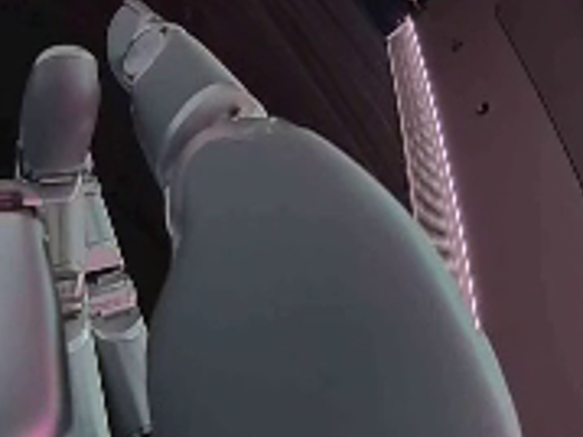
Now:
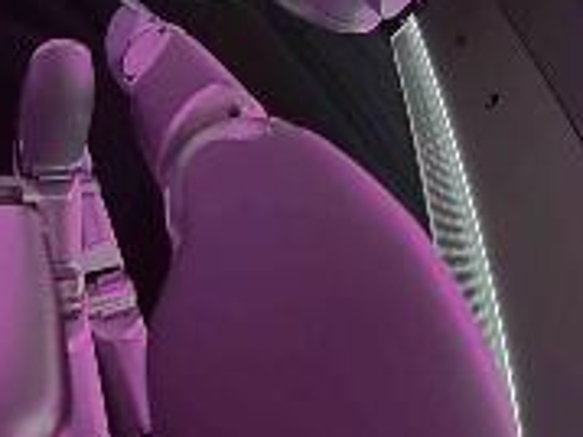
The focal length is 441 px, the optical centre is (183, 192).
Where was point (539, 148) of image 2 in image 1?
[527, 160]
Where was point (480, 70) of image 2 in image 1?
[473, 77]
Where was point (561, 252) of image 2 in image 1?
[543, 265]
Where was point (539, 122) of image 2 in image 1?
[528, 134]
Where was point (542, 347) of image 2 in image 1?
[518, 357]
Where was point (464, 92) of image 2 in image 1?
[456, 98]
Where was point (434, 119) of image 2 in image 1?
[424, 120]
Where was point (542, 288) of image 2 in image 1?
[522, 299]
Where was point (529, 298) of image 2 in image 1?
[508, 307]
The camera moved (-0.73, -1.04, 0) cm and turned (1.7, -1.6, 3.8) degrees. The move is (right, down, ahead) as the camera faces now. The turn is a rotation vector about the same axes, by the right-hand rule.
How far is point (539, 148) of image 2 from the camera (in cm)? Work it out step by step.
Match in image 1: (527, 160)
Lens distortion: too large to triangulate
Estimated depth ≈ 154.2 cm
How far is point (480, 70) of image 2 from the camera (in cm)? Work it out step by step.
Match in image 1: (473, 77)
Lens distortion: too large to triangulate
Estimated depth ≈ 204.0 cm
